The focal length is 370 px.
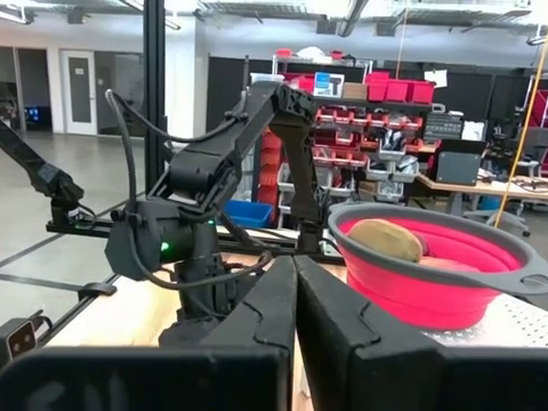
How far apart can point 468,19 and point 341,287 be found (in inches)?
231.11

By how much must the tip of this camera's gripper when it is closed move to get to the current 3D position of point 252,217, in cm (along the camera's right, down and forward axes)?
(-16.9, 7.2, 269.6)

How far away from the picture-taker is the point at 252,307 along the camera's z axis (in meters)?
0.071

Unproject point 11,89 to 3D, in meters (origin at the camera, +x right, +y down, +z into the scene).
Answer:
(-3.819, -1.689, 5.158)

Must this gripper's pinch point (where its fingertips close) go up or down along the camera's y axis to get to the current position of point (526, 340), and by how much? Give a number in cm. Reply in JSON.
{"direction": "down", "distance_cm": 11.1}

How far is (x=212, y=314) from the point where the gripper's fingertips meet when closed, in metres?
0.303

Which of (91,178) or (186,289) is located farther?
(91,178)

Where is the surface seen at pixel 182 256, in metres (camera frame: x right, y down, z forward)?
(-0.096, 0.053, 0.380)

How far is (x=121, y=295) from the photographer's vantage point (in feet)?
2.089

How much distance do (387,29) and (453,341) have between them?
553.9 cm

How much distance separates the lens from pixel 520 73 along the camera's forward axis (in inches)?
190.63

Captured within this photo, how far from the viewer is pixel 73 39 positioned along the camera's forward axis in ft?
16.877

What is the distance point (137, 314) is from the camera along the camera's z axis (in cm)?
58.4

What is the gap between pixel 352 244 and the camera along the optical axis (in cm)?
34.9

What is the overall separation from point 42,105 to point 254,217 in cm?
440.7

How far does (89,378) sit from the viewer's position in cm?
3.3

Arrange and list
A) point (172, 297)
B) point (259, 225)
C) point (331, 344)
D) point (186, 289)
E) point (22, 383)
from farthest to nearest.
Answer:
point (259, 225), point (172, 297), point (186, 289), point (331, 344), point (22, 383)

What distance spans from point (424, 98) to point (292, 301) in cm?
257.6

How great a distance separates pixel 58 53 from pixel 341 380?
21.068 ft

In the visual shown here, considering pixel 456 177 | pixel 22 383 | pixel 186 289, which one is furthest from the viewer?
pixel 456 177

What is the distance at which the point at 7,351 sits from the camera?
0.424m

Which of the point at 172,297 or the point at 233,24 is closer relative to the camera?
the point at 172,297

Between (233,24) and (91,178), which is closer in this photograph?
(91,178)

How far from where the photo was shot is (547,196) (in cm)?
226.1

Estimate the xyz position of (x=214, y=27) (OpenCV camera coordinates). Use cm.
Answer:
(-85.3, -251.0, 518.9)

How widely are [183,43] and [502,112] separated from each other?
172.46 inches

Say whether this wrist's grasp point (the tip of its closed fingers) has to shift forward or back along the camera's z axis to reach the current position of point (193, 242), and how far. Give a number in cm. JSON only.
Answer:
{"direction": "forward", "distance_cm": 28.5}
